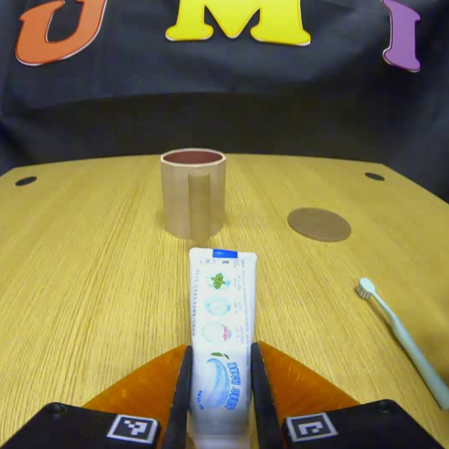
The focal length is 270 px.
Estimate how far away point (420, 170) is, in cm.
78.1
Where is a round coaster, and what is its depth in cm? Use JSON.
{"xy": [318, 224], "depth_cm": 39.3}
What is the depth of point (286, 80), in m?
0.577
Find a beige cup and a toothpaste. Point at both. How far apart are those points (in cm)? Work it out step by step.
Beige cup: pixel (194, 167), depth ≈ 27.5 cm
Toothpaste: pixel (220, 268), depth ≈ 14.1 cm
Offset in the image plane ≈ 10.9 cm
Depth offset = 27.5 - 14.1 = 13.4 cm
Straight-line distance = √(offset in the image plane² + depth offset²) = √(10.9² + 13.4²) = 17.3 cm
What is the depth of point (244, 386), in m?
0.111
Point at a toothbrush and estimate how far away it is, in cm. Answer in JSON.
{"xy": [367, 291], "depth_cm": 25.7}
